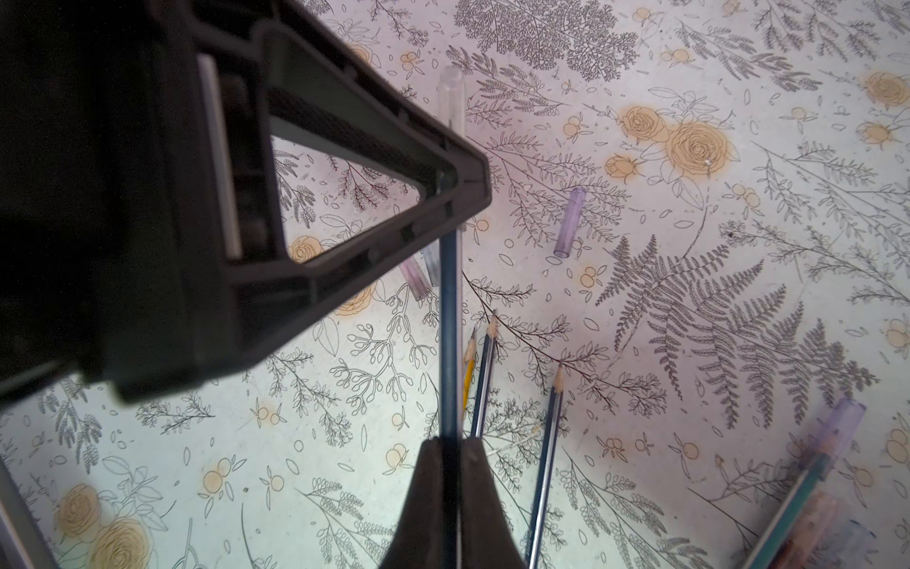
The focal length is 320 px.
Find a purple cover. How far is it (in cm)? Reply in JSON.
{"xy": [569, 222], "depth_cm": 21.3}
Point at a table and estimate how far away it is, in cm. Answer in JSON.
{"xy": [689, 305], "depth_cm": 20.3}
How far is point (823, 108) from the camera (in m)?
0.23
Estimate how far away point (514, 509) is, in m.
0.18
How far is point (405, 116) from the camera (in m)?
0.09
